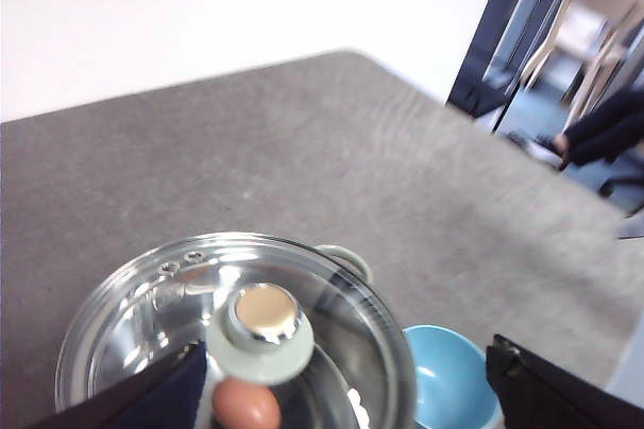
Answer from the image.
(1) How far forward is the knob at [264, 328], measured from the fingertips along where the gripper points? Measure in cm. Leave out the unit.
Solution: 15.1
(2) Tell me whether the hand should shift up or down, as the wrist camera sees it, to point at the egg at [248, 412].
Solution: down
(3) The egg at [248, 412]: how far in front of the fingers, along the direction the hand points? Measure in cm. Leave out the unit.
Solution: 19.2
(4) Is the knob at [264, 328] located at the right of the gripper, in this picture?
Solution: no
(5) You're trying to reach the egg at [248, 412]. Move left or right?
Solution: left
